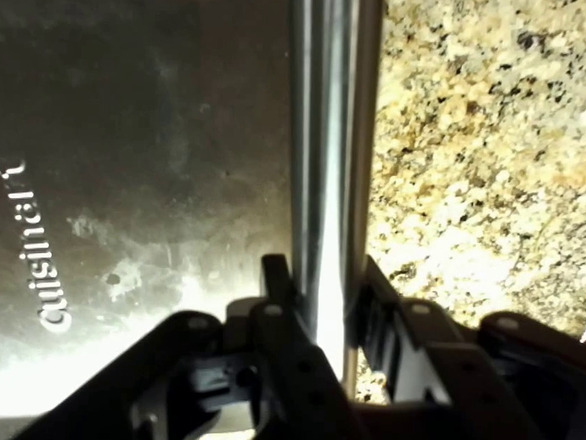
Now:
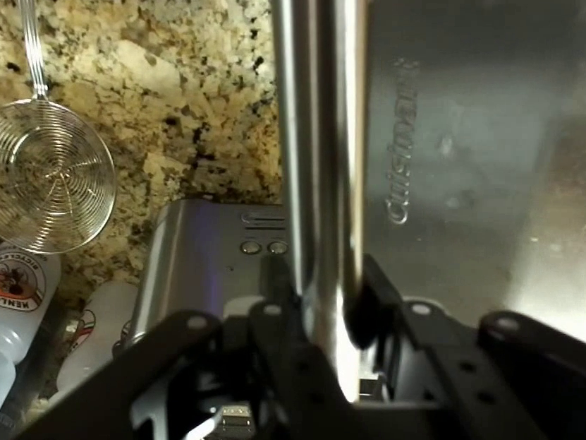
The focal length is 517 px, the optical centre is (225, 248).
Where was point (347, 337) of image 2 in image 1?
moved
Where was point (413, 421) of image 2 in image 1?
on the gripper
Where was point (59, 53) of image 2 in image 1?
out of view
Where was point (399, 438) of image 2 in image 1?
on the gripper
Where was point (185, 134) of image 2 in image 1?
out of view
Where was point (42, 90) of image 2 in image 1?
out of view
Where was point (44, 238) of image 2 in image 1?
out of view
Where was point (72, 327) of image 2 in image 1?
out of view
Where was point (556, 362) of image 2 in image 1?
on the gripper
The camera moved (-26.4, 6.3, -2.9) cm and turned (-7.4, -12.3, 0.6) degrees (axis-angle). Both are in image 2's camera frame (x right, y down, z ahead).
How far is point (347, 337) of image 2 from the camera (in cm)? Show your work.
Same point in image 1: it moved, so can't triangulate
Estimated depth ≈ 14.8 cm
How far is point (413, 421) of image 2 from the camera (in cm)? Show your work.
Same point in image 1: it moves with the camera, so can't triangulate
Estimated depth ≈ 9.2 cm
